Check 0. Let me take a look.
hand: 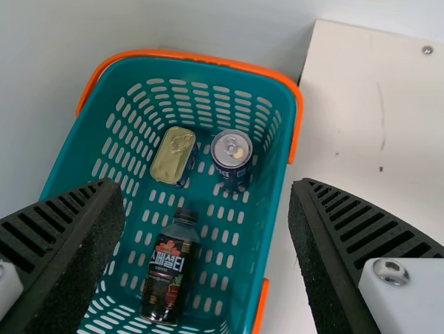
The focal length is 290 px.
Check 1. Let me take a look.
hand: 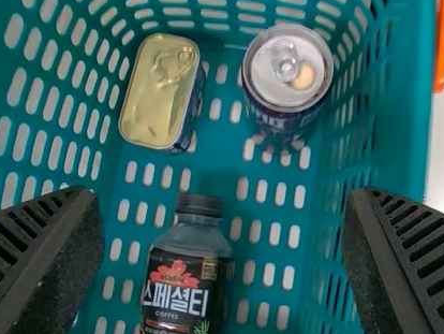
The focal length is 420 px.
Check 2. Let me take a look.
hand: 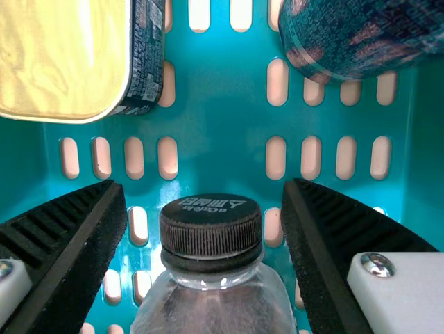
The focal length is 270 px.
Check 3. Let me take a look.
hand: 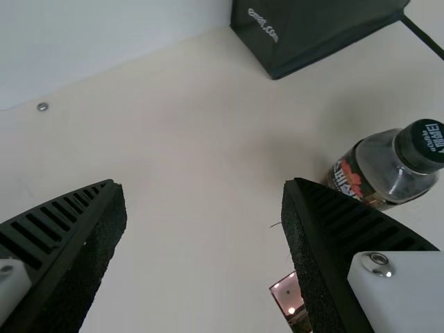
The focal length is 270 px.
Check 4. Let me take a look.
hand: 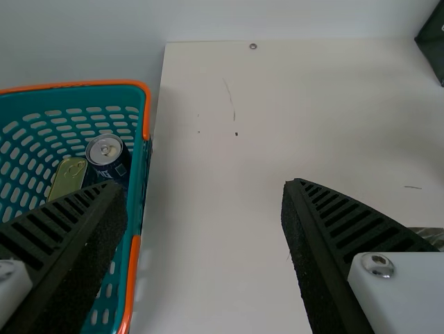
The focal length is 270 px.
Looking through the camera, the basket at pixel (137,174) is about 0.32 m away.
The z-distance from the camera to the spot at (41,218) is 0.09 m.
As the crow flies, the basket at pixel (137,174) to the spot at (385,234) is 0.28 m.
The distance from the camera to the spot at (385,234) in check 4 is 0.08 m.
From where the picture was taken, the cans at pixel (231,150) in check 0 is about 0.38 m away.
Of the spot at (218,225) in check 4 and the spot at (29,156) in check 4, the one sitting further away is the spot at (29,156) in check 4.
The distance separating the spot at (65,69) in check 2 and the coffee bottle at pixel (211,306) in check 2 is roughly 0.09 m.
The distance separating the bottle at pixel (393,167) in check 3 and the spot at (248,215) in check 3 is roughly 0.17 m.
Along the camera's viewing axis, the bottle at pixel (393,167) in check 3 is 0.22 m out.
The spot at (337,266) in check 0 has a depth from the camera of 0.08 m.
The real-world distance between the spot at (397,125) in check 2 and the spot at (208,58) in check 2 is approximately 0.10 m.
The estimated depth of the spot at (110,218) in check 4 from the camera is 0.10 m.
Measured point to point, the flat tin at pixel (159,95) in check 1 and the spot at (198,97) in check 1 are 0.04 m apart.
